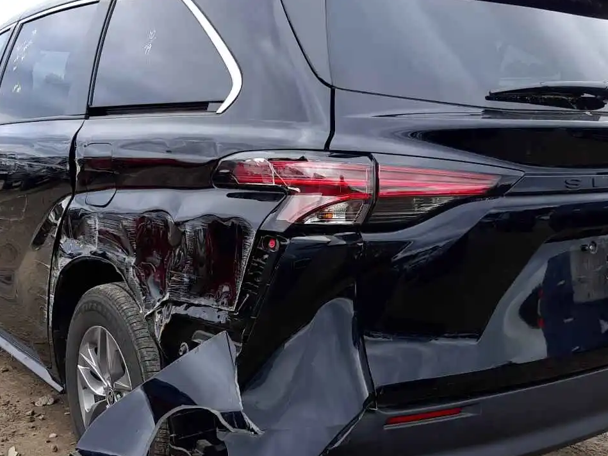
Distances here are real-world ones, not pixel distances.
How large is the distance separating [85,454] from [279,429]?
0.71m

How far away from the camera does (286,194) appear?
195 cm

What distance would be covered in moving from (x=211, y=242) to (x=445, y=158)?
66cm

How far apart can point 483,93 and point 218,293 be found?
0.91 metres

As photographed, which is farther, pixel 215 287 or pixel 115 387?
pixel 115 387

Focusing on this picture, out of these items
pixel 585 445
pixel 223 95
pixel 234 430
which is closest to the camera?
pixel 234 430

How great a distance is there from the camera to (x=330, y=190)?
1.90 metres

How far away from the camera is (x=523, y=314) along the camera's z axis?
2.07 m

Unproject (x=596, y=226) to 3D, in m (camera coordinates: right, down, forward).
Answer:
(0.81, 0.00, 2.17)

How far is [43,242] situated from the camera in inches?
120

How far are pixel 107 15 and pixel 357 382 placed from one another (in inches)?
72.5

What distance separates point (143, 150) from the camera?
97.6 inches

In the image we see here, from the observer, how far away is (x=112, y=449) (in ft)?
7.15

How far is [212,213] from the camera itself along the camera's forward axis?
2.14m

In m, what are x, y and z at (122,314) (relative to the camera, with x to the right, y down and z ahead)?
(-0.59, 0.28, 2.50)

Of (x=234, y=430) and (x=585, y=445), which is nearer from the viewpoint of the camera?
(x=234, y=430)

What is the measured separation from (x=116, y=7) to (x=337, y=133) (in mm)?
1390

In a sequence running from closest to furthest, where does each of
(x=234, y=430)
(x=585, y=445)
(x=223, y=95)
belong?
(x=234, y=430) → (x=223, y=95) → (x=585, y=445)

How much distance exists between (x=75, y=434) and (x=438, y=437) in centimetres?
170

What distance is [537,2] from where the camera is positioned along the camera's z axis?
8.27 feet

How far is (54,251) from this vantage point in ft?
9.73

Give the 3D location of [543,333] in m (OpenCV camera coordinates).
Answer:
(0.65, 0.29, 2.10)

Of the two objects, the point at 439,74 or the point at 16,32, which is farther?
the point at 16,32
